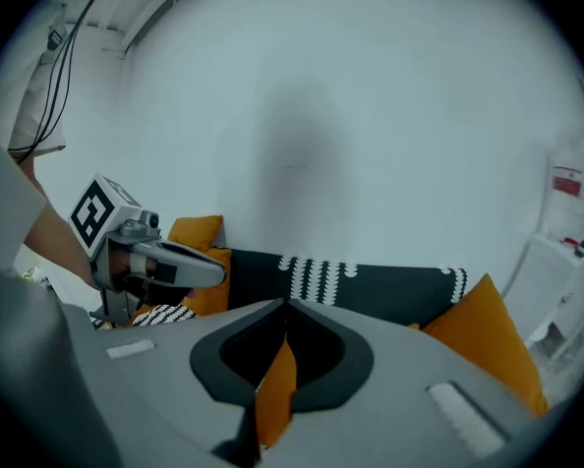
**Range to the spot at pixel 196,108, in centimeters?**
roughly 50.2 cm

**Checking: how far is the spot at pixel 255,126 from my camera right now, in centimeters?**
roughly 46.9 cm

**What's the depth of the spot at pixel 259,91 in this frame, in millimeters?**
roughly 412 mm

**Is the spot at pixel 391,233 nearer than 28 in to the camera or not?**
yes

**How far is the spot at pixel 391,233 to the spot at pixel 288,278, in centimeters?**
roughly 42.3 cm

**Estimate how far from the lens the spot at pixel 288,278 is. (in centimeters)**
roughly 58.5 cm

